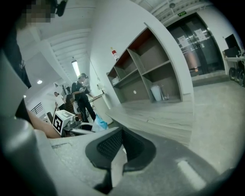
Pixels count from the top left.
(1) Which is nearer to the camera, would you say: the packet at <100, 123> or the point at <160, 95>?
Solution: The packet at <100, 123>.
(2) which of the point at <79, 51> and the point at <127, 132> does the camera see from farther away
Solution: The point at <79, 51>.
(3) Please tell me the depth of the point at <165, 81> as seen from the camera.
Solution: 437 millimeters.
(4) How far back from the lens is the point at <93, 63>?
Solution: 1609 millimeters.
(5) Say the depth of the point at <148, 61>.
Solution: 460 millimeters.
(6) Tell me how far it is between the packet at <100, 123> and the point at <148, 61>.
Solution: 603 millimeters.
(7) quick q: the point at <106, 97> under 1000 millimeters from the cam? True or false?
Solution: False.
